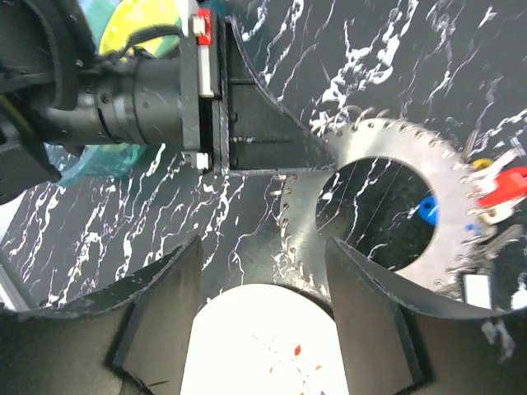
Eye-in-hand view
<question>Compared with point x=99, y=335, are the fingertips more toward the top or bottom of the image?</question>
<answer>top</answer>
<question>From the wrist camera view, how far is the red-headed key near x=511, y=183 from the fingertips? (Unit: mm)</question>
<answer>215</answer>
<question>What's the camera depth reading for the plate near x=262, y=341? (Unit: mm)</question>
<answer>314</answer>
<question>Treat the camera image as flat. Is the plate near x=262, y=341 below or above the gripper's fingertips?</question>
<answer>below</answer>
